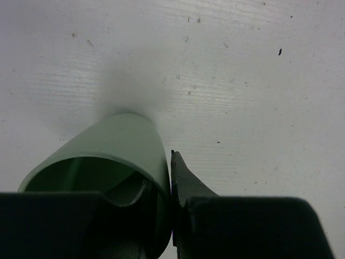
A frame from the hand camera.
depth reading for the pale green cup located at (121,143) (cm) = 11.7
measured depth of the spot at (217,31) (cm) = 16.6
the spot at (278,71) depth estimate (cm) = 19.0
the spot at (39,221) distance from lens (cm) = 3.1
